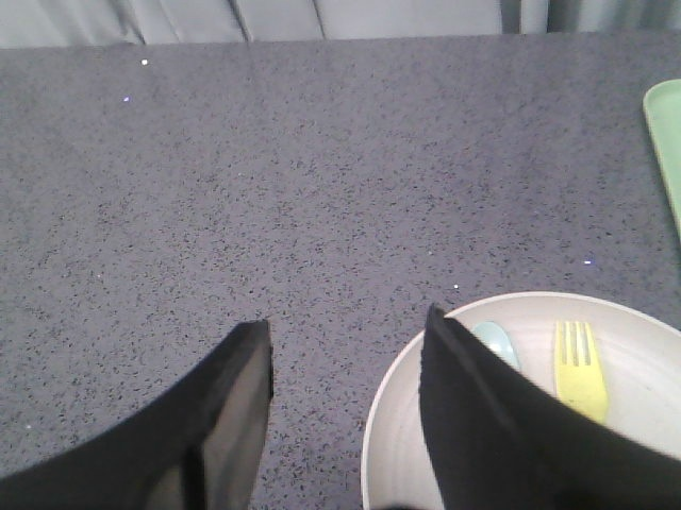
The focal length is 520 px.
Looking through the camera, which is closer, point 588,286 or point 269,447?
point 269,447

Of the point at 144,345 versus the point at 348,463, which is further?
the point at 144,345

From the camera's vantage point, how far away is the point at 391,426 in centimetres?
28.3

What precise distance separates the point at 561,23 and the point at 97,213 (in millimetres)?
491

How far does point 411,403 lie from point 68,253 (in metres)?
0.303

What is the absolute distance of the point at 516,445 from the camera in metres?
0.072

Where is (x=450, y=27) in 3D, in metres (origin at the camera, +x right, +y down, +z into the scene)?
(0.116, -0.217, 0.556)

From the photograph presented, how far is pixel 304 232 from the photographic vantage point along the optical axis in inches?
15.90

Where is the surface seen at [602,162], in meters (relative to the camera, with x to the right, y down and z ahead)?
(0.202, -0.054, 0.406)

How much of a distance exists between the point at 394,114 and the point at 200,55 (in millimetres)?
266

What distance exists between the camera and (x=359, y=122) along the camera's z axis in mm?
484

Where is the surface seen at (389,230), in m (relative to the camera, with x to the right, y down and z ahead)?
(0.037, -0.001, 0.393)

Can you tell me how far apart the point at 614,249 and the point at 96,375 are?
35.5 cm

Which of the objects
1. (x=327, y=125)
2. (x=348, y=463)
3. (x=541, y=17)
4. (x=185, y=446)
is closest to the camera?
(x=185, y=446)

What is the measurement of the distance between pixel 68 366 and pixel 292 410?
6.37 inches

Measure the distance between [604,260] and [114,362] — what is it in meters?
0.334

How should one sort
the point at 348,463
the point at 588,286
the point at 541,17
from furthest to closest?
the point at 541,17 > the point at 588,286 > the point at 348,463

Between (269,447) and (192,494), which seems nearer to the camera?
(192,494)

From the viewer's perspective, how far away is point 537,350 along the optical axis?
1.027 feet

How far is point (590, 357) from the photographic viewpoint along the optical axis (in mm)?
299

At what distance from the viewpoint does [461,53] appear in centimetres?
53.4

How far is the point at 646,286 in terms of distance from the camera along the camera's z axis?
0.332m

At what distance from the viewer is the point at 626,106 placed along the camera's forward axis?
443 millimetres
